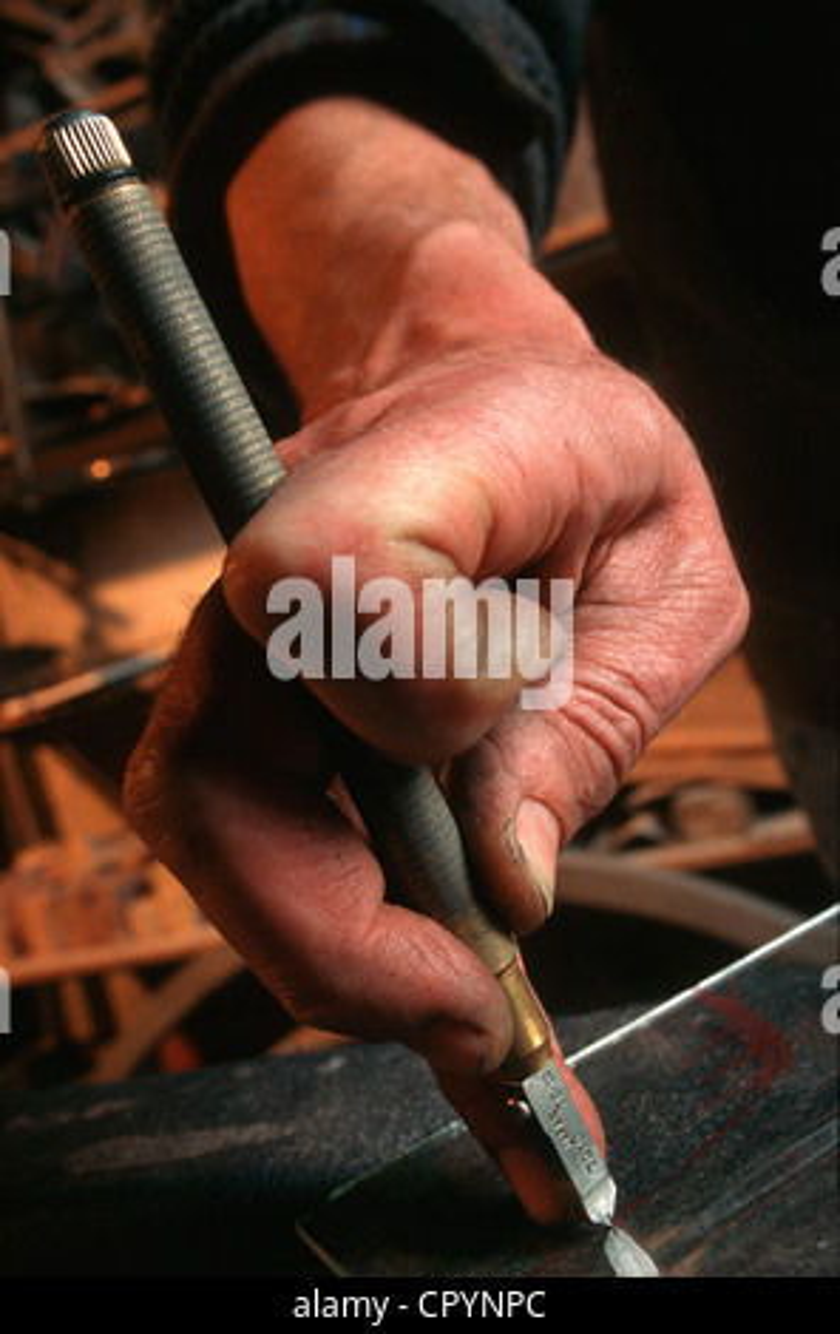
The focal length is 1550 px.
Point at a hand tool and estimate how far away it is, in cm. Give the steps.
Location: (234, 495)
Opposite edges: (63, 120), (634, 1270)
Span in pixels = sqrt((634 - 63)^2 + (1270 - 120)^2) = 1284 px
Real span: about 16.5 cm
Distance from the camera = focal length * real span / span in pixels = 1550 * 16.5 / 1284 = 19.9 cm
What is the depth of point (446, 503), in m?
0.196
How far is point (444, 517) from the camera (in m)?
0.195
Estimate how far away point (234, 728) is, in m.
0.207
